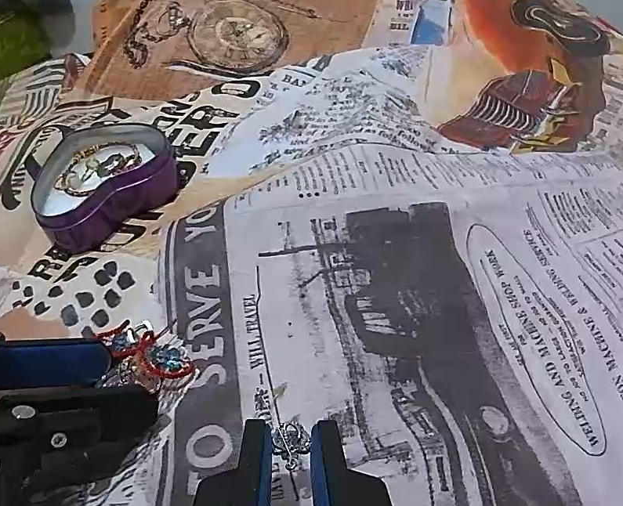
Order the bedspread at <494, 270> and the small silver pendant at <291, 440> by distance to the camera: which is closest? the small silver pendant
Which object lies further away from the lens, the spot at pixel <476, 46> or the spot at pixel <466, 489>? the spot at pixel <476, 46>
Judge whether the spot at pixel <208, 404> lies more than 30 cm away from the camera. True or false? false
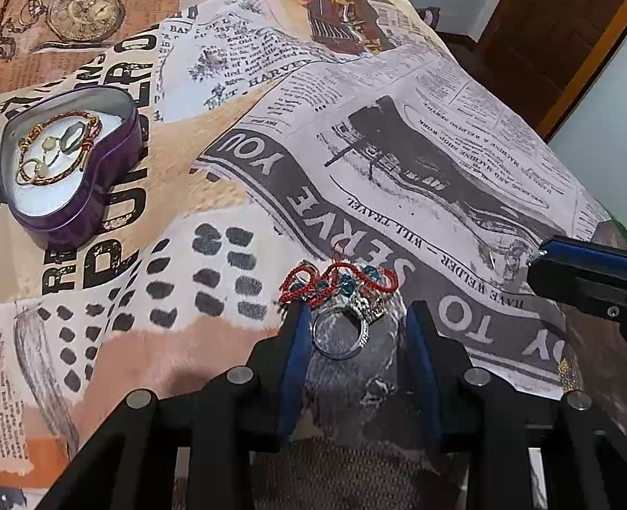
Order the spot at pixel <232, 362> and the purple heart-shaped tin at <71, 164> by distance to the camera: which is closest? the spot at pixel <232, 362>
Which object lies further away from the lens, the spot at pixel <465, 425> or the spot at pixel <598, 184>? the spot at pixel <598, 184>
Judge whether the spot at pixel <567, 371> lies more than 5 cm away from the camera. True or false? true
